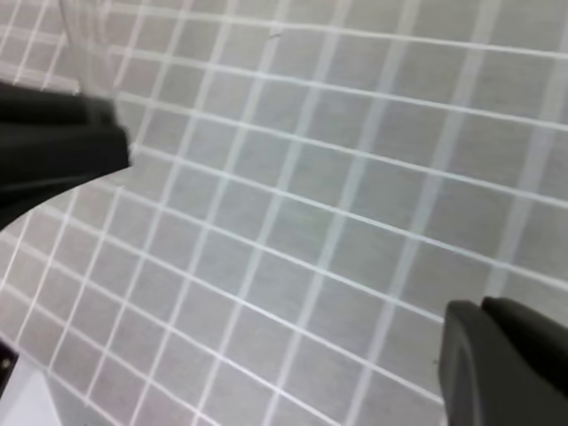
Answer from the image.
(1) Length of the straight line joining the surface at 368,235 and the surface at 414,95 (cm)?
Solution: 8.9 cm.
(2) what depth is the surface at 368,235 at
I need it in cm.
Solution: 32.3 cm.
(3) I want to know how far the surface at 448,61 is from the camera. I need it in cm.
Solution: 32.3 cm.
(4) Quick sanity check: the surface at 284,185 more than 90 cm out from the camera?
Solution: No.
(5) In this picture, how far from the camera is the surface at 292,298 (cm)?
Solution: 33.9 cm.
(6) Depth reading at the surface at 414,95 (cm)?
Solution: 32.8 cm.
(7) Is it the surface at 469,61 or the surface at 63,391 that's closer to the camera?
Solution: The surface at 469,61.
